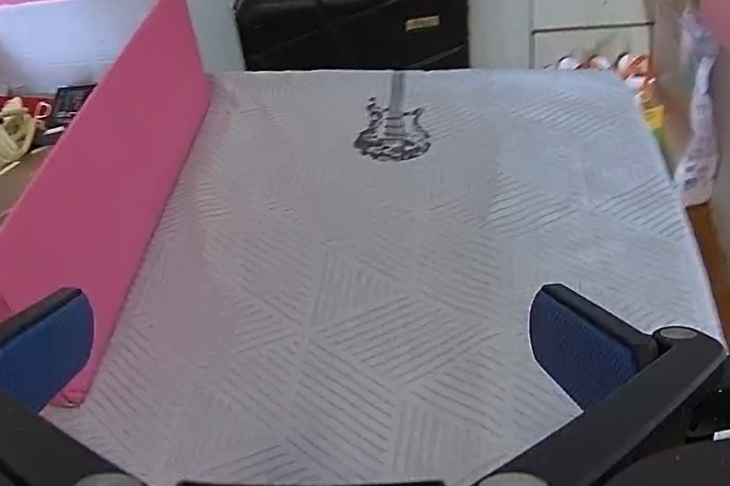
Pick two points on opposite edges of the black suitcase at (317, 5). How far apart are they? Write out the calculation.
Physical span ~ 35.6 cm
Edge pixels: (234, 7), (468, 4)
Apparent span = sqrt((468 - 234)**2 + (7 - 4)**2) = 234 px
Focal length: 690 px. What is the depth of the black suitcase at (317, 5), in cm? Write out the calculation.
Distance = focal length * physical span / apparent span = 690 * 35.6 / 234 = 105.0 cm
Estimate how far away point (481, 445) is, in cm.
27.2
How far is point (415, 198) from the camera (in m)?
0.413
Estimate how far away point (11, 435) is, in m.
0.063
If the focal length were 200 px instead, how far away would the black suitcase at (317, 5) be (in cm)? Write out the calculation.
Distance = focal length * physical span / apparent span = 200 * 35.6 / 234 = 30.4 cm
